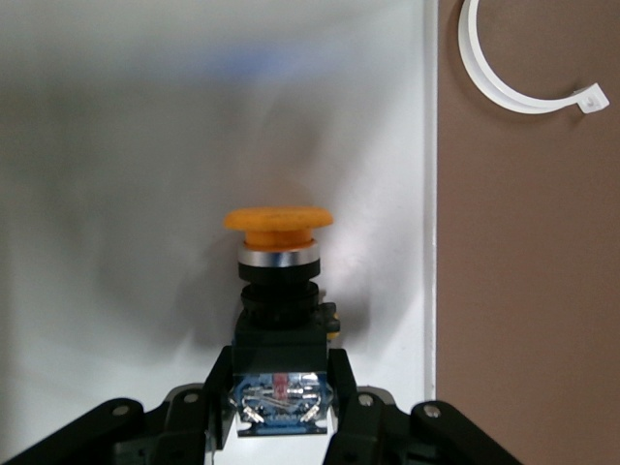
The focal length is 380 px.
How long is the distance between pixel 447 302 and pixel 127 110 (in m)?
0.343

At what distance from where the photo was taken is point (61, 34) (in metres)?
0.143

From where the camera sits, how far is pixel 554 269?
1.293ft

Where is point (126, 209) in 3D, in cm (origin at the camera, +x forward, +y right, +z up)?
(15.5, -7.7, 1.0)

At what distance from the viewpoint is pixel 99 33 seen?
5.69 inches

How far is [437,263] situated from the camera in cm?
38.3

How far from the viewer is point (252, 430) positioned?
0.134 meters

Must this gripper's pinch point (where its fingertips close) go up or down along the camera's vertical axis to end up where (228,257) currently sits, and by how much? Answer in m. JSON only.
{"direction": "up", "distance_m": 0.050}

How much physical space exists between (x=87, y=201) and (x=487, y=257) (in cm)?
36.2

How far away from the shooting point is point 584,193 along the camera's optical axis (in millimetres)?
389

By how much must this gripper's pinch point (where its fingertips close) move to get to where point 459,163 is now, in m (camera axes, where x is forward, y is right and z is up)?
(0.212, 0.159, 0.131)

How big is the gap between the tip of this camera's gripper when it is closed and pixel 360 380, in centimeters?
3.4

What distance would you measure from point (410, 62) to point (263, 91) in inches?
2.45

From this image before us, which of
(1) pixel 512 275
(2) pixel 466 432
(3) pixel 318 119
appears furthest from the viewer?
(1) pixel 512 275

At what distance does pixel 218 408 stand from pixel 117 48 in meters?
0.140

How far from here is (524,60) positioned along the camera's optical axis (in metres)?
0.371

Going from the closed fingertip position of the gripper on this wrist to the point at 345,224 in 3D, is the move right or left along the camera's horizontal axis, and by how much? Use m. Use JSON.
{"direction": "right", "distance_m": 0.025}

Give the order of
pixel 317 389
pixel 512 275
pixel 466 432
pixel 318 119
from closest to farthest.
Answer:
pixel 466 432
pixel 317 389
pixel 318 119
pixel 512 275

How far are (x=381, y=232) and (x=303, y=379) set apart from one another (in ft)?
0.229

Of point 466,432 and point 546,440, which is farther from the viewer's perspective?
point 546,440

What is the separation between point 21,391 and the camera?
15.7 cm

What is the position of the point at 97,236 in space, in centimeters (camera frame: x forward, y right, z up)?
(15.4, -8.9, -0.1)

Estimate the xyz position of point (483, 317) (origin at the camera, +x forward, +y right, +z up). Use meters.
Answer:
(0.393, 0.181, -0.088)

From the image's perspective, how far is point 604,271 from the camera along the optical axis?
399 mm

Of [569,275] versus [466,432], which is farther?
[569,275]

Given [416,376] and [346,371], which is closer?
[346,371]

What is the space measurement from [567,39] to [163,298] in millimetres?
444
